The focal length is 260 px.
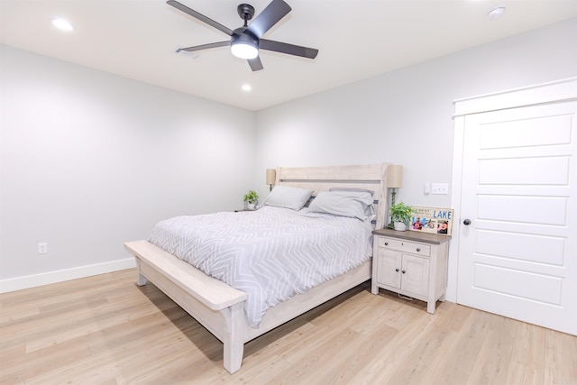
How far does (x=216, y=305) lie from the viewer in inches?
63.5

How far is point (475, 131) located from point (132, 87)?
4.36 meters

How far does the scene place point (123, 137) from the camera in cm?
366

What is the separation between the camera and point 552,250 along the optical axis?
228cm

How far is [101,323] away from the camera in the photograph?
2.31 meters

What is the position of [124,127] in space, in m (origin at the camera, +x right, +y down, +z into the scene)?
(-2.31, -0.92, 3.66)

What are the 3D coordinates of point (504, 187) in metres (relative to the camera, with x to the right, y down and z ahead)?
(2.09, -0.05, 2.50)

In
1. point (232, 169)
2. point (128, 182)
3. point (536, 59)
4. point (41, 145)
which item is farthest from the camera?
point (232, 169)

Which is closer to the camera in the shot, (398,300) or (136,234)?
(398,300)

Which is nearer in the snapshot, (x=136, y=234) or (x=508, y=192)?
(x=508, y=192)

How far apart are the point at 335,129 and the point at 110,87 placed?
10.5 ft

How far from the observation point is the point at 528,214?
2385 mm

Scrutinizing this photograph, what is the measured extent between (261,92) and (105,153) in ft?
7.91

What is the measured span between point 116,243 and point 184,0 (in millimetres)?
3183

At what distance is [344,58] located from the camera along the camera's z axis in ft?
9.73

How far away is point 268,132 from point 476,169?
3485 millimetres

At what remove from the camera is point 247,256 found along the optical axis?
190 centimetres

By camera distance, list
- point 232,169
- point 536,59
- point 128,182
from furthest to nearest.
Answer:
1. point 232,169
2. point 128,182
3. point 536,59

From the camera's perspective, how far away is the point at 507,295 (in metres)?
2.49

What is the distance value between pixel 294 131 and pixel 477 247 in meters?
3.12

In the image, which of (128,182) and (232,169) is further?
(232,169)

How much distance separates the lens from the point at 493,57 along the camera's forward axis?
256 cm

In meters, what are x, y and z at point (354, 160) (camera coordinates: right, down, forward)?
(0.95, -0.46, 3.71)
